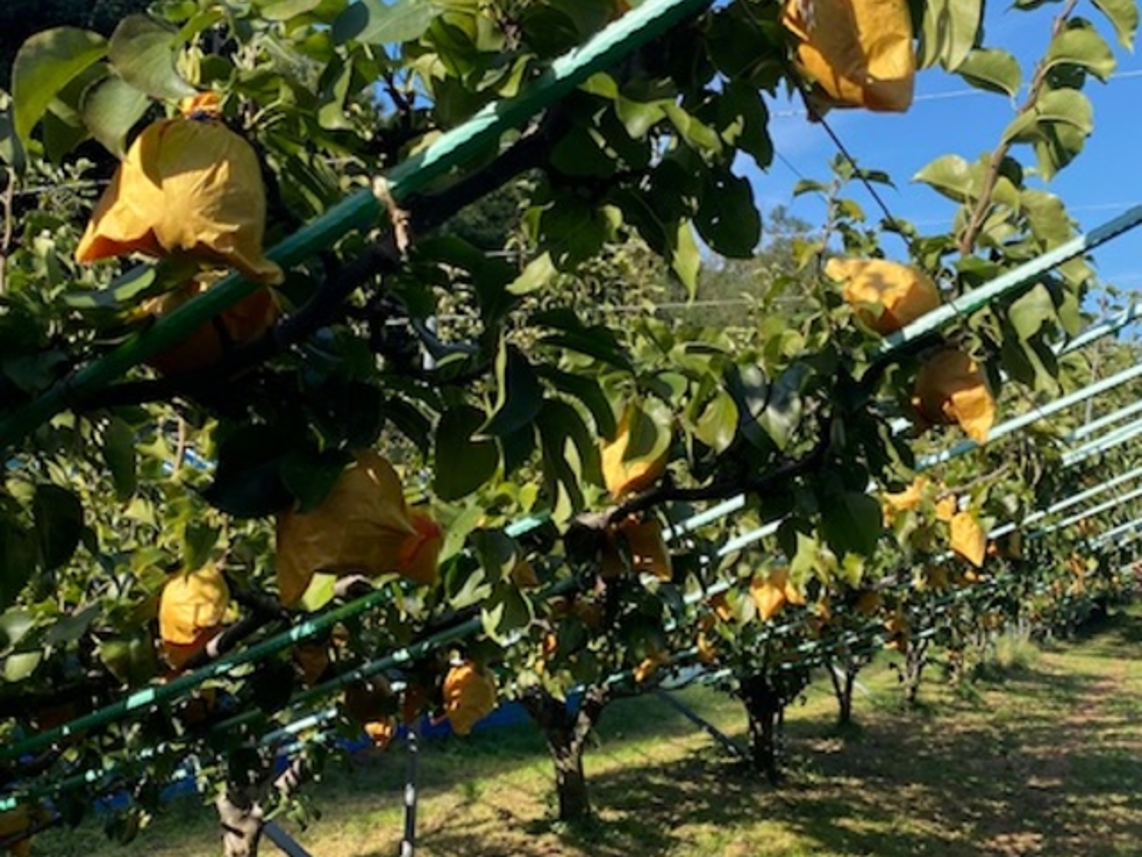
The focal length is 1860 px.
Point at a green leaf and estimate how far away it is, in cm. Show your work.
Pixel: (50, 70)
Opposite edges: (15, 122), (82, 31)
Size in pixels = √((82 − 15)² + (122 − 31)²) = 113 px
Real size ≈ 9.0 cm
Depth = focal length × real size ÷ size in pixels = 1860 × 9.0 ÷ 113 = 148.1 cm
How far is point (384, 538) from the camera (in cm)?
157.8
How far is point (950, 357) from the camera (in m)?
1.840
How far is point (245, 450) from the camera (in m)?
1.564
